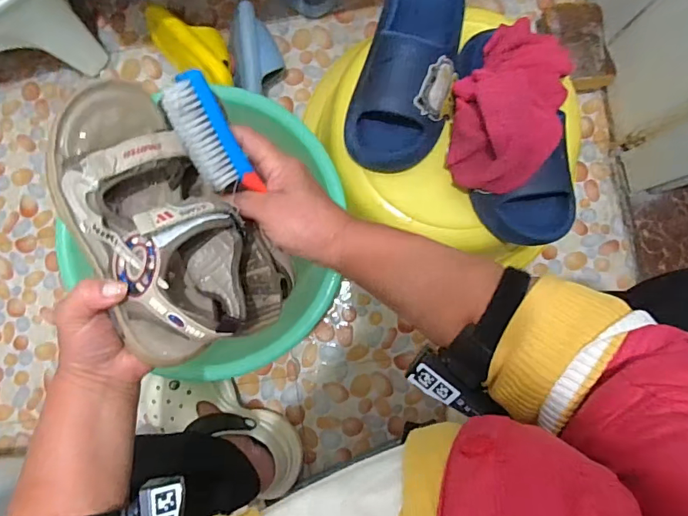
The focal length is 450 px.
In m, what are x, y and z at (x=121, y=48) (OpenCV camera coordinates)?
(-0.383, -0.360, 0.791)

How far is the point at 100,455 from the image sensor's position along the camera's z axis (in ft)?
1.07

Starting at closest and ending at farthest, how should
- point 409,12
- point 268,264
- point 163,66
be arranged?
point 268,264 → point 409,12 → point 163,66

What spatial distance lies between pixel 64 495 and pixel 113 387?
0.259 ft

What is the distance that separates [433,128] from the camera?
1.887 ft

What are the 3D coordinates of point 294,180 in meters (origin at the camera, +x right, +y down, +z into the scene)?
(-0.038, -0.060, 0.355)

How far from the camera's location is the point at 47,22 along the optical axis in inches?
27.39

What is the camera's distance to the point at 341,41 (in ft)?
2.59

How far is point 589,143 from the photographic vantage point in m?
0.77

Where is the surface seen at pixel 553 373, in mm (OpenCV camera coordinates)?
(133, 73, 286)

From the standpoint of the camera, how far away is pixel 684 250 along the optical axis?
0.73 meters

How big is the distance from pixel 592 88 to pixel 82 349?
78.3cm

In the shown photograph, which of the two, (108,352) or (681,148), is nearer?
(108,352)

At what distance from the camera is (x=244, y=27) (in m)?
0.69

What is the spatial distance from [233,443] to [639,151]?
736 mm

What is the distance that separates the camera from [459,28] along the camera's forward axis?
0.59 meters

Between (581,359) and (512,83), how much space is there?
343mm

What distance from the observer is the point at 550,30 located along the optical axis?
0.74 meters

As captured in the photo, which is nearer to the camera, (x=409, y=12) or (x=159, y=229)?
(x=159, y=229)

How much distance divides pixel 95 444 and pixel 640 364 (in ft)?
1.21

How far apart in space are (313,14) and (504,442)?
769 millimetres

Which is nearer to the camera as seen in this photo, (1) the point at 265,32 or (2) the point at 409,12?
(2) the point at 409,12

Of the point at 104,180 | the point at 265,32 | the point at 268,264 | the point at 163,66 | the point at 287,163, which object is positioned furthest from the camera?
the point at 163,66
